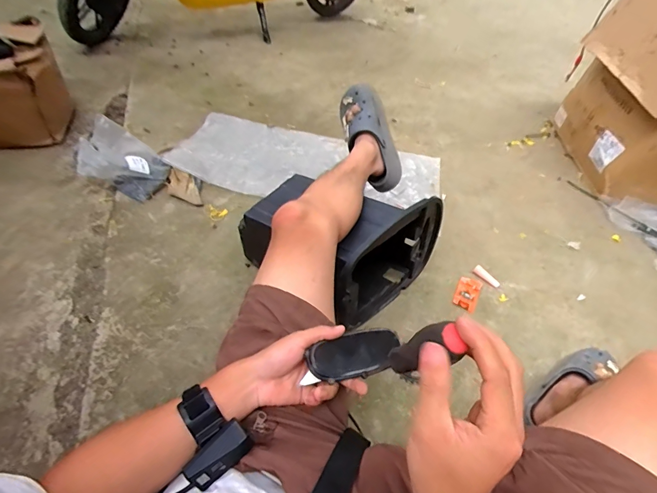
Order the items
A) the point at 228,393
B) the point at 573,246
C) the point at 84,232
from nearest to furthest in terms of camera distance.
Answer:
the point at 228,393 < the point at 84,232 < the point at 573,246

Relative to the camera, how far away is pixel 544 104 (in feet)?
5.331

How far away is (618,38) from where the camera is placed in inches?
43.46

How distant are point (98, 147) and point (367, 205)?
0.753m

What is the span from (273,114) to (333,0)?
972 millimetres

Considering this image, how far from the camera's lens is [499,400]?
24.4cm

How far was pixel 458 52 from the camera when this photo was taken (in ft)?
6.092

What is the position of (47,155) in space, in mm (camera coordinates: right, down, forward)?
(-839, -271, 1101)

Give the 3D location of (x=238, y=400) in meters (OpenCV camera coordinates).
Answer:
(-0.102, 0.175, 0.419)

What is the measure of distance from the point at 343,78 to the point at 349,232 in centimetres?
107.6

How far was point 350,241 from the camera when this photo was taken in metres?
0.686

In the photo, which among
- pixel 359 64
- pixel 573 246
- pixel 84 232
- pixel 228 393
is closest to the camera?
pixel 228 393

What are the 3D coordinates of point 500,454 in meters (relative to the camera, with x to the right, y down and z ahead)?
(0.112, 0.135, 0.240)

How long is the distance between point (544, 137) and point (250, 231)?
1.198 m

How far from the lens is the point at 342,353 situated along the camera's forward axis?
17.63 inches

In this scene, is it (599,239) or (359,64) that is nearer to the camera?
(599,239)

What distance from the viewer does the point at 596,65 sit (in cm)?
122.6

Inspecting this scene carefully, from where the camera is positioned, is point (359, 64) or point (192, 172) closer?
point (192, 172)

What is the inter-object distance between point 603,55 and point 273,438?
4.683ft

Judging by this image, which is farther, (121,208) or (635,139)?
(635,139)

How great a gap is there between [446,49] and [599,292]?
4.758 feet

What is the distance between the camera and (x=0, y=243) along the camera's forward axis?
33.04 inches

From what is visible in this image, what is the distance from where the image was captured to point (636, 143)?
1063 mm
